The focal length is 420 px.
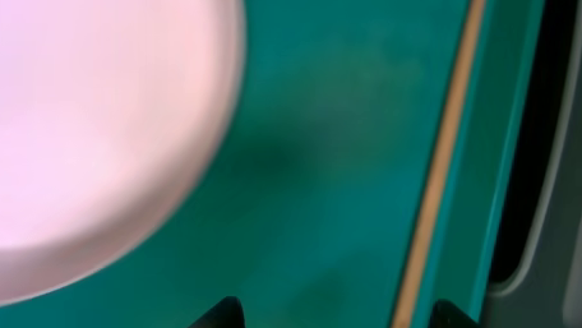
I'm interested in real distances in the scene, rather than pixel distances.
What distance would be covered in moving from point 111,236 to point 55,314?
0.042m

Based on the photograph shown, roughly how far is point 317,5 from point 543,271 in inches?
5.22

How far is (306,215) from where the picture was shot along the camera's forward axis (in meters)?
0.168

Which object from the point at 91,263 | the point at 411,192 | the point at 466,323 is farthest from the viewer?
the point at 411,192

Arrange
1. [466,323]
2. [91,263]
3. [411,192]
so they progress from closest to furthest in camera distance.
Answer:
[466,323], [91,263], [411,192]

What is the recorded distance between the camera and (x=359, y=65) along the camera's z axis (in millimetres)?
168

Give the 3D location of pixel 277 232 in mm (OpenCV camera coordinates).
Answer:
(-5, 28, 168)

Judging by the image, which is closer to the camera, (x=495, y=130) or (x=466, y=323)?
(x=466, y=323)

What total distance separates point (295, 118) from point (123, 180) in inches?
2.70

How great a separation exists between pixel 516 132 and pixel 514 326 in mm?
76

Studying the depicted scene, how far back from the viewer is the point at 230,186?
0.167 m

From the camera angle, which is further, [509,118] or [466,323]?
[509,118]

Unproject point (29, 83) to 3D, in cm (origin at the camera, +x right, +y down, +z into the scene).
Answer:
(-9.4, -2.9, 16.1)

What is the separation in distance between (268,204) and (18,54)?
106 mm

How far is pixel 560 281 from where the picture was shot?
0.130 meters

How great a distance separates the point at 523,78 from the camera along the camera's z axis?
6.24 inches

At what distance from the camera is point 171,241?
0.167 metres

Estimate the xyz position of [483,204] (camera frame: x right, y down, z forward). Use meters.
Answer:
(0.078, 0.017, 0.161)

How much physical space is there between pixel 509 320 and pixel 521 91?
0.299ft

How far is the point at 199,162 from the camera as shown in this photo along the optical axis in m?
0.155

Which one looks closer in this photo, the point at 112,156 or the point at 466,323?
the point at 466,323

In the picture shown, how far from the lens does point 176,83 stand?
158mm

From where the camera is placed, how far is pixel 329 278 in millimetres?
169
